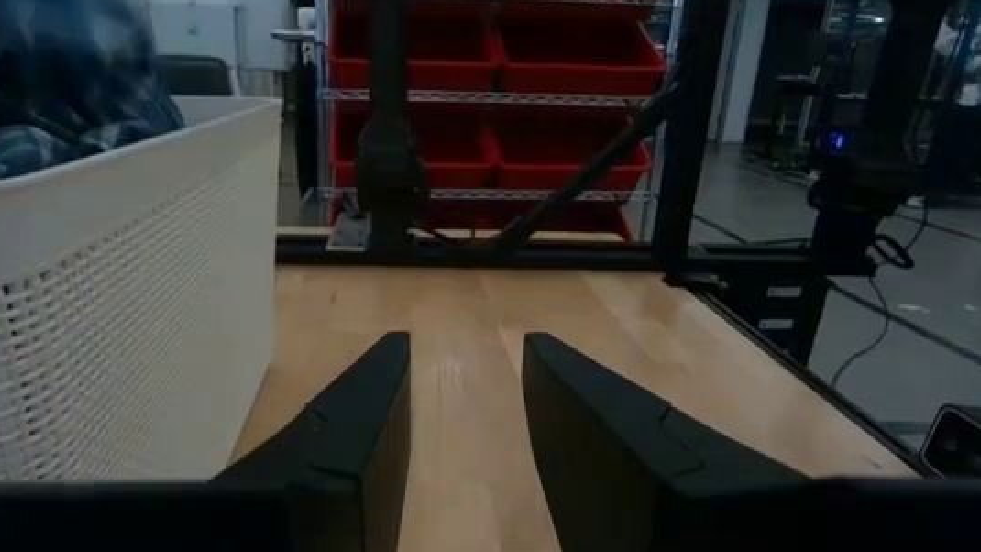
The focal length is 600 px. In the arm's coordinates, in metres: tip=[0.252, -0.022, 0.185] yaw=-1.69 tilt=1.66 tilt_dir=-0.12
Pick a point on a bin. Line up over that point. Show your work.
Bin: pixel (48, 290)
Going straight down, the gripper lands: below the image
Offset right in the image ~ -0.106 m
Offset up in the image ~ 0.043 m
Image right, in the arm's axes = (cos(yaw), sin(yaw)) = (cos(-1.69), sin(-1.69)) = (-0.119, -0.993)
Image up, in the arm's axes = (-sin(yaw), cos(yaw)) = (0.993, -0.119)
Move = offset right * image right + offset up * image up = -0.106 * (-0.119, -0.993) + 0.043 * (0.993, -0.119) = (0.055, 0.100) m
New position = tip + move = (0.252, -0.022) + (0.055, 0.100) = (0.307, 0.078) m
Length of the move = sqrt(0.055**2 + 0.100**2) = 0.114 m
Lined up before moving (within 0.02 m)? 0.114 >= 0.02, so no
